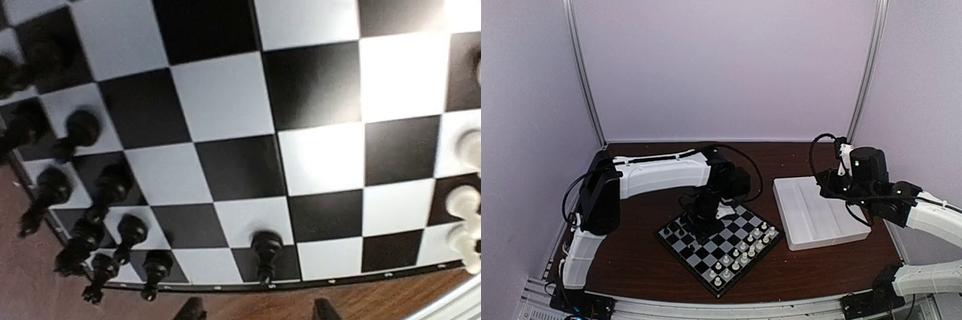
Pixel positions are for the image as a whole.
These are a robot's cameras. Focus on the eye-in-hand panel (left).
How far am I from the chessboard near <227, 94>, measured at the fingertips? Answer in a sentence. Answer: The distance from the fingertips to the chessboard near <227, 94> is 2.9 inches.
